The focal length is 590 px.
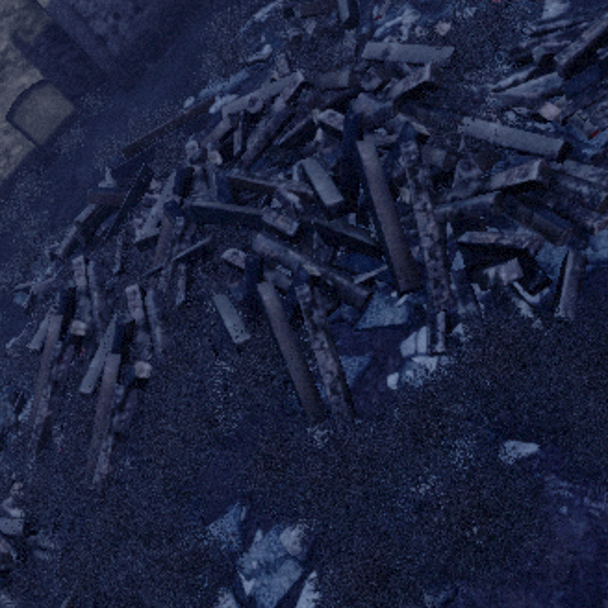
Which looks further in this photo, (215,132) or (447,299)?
(215,132)

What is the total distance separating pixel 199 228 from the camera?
8.41 meters

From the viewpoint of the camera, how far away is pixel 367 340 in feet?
19.8

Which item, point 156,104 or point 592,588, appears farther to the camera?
point 156,104

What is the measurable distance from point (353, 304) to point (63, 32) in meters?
11.9

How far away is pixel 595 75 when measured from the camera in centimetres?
601

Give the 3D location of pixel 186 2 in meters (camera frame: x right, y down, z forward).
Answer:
(-2.68, -6.62, 14.63)

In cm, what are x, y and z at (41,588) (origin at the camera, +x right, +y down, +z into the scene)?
(-298, 323, 624)

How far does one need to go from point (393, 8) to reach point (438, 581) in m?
8.05

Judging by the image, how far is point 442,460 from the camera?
14.8ft

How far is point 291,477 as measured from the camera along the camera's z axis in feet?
17.2

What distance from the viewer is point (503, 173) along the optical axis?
18.6ft

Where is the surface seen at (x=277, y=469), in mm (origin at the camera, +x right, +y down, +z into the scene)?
(-261, 1614, 5513)

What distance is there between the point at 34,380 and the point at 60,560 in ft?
10.8

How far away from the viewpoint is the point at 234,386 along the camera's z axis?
6.31 m

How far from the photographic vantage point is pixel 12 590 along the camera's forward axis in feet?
21.0

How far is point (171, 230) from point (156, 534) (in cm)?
442

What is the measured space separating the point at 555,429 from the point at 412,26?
5.74m

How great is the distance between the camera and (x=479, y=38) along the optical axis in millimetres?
7224

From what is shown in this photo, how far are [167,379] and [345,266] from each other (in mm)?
2492

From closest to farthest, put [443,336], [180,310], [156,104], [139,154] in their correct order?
[443,336] < [180,310] < [139,154] < [156,104]

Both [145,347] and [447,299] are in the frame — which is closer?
[447,299]

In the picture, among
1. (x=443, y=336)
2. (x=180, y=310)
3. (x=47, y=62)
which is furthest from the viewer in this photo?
(x=47, y=62)
